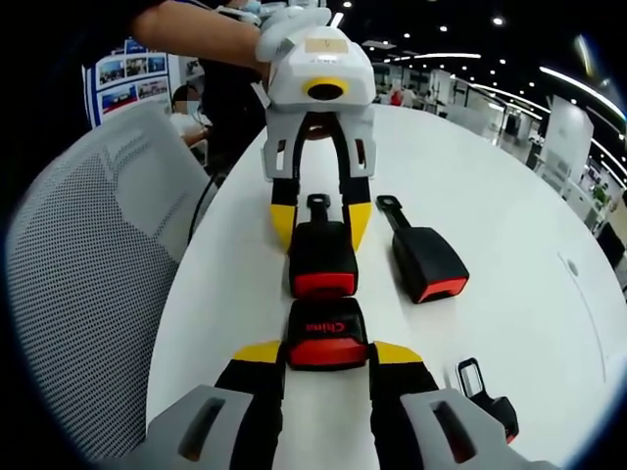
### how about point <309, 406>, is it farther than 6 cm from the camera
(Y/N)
Y.

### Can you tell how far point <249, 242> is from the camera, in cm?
21.2 cm.

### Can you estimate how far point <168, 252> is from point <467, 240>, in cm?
43.6 cm.

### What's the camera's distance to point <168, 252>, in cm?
27.5 cm.

